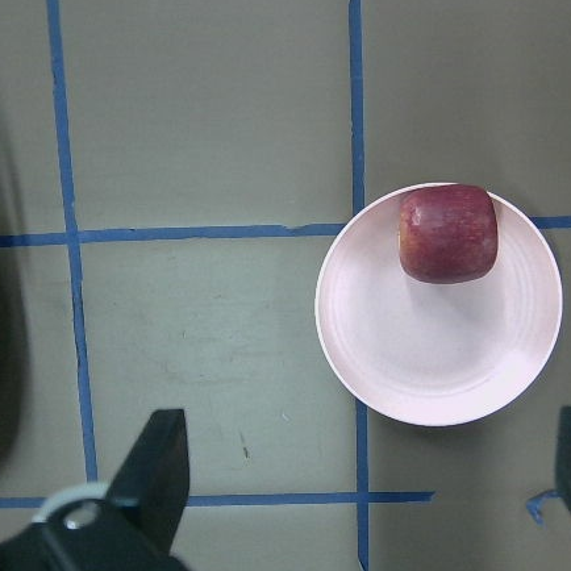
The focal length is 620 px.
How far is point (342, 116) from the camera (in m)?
0.50
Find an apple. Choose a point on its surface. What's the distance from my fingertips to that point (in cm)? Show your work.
Where the fingertips would meet: at (370, 424), depth ≈ 15.9 cm
Apple: at (449, 221), depth ≈ 43.5 cm
Ahead = object depth - fingertip depth = 43.5 - 15.9 = 27.6 cm
Right of the fingertips ≈ 7.5 cm
Down from the fingertips ≈ -7.6 cm
Distance = √(ahead² + right² + down²) = √(27.6² + 7.5² + (-7.6)²) = 29.6 cm
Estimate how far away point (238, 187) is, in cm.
50.7
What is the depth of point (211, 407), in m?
0.54
